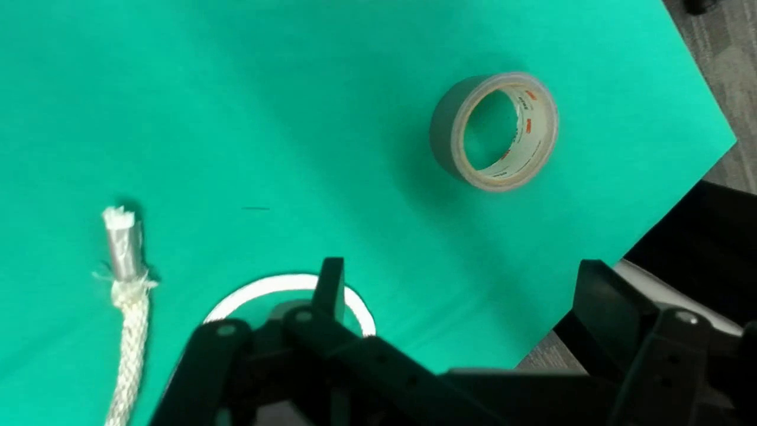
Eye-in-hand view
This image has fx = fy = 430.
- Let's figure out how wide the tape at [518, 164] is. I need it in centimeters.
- Approximately 10.7 cm.
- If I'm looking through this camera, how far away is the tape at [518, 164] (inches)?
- Approximately 15.3 in.
